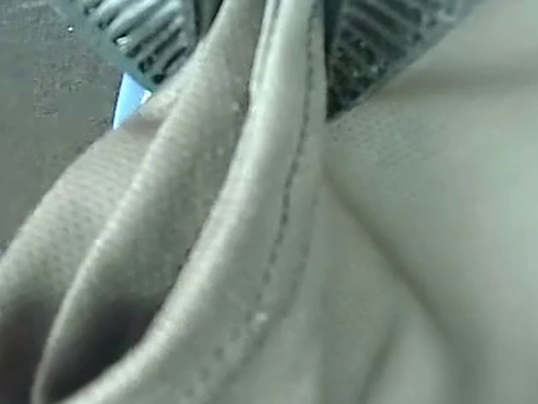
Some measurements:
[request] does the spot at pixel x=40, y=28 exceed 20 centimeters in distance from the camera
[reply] Yes
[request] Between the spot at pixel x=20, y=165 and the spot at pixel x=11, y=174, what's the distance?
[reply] Around 0.6 centimeters
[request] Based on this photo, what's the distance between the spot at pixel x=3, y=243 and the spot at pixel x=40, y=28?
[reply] Around 8.5 centimeters
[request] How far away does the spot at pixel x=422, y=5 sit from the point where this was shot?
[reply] Around 9.0 centimeters
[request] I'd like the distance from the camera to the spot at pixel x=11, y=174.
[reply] Around 26.9 centimeters
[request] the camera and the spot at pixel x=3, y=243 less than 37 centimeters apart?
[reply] Yes
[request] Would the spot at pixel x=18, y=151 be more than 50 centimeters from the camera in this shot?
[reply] No
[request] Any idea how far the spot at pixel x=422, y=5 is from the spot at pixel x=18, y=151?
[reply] Around 21.3 centimeters
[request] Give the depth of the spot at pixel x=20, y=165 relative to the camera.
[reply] Around 26.8 centimeters
